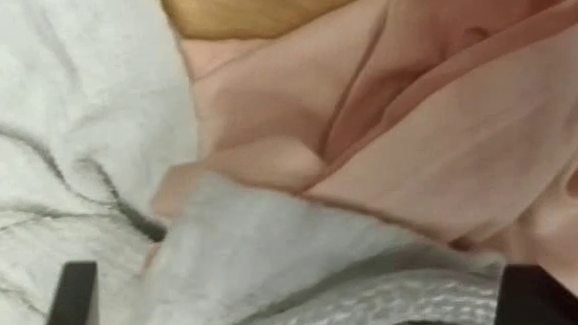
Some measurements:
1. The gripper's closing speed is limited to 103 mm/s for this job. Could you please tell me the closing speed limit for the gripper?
The gripper's closing speed is limited to 103 mm/s.
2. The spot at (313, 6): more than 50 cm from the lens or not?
no
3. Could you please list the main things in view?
Pink fabric, pale grey-white fabric, a tan surface, dark gripper tips
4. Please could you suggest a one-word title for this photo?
Laundry
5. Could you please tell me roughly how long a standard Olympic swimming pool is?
A standard Olympic swimming pool is 50 metres long.
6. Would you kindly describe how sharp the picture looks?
Soft and slightly blurry
